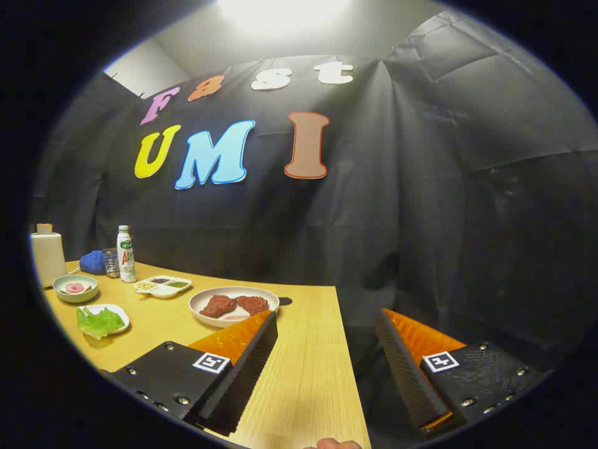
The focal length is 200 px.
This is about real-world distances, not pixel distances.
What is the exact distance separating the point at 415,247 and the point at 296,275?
1.266 feet

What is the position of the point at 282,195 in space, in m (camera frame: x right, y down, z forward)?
(-0.054, -0.105, 0.639)

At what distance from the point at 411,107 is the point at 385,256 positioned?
1.975 ft

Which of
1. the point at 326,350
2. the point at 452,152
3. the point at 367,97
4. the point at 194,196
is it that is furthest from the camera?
the point at 194,196

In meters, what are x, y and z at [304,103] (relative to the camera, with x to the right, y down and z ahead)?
(-0.001, -0.502, 0.616)

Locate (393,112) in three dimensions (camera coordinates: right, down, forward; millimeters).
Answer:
(307, -454, 551)

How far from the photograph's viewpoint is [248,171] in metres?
0.661

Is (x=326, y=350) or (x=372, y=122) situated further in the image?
(x=372, y=122)

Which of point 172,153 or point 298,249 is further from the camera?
point 172,153

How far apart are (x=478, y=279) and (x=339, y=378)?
48.6 cm

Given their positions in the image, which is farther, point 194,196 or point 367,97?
point 194,196

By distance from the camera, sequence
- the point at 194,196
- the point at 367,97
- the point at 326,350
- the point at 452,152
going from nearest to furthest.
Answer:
the point at 326,350
the point at 452,152
the point at 367,97
the point at 194,196

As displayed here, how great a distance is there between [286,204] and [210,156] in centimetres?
37.6

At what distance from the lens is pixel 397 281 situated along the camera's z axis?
1.933 feet

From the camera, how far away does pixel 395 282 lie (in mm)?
588

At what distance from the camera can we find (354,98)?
57.8cm

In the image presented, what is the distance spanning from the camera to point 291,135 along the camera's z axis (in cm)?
64.0

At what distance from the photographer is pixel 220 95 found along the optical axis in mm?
694

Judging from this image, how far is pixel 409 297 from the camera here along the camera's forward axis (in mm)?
556

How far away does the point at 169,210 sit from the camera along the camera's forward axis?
2.342 ft

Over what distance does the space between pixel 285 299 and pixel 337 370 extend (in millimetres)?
299

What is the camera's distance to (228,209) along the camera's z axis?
67.4 centimetres

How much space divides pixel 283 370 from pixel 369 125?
757 mm
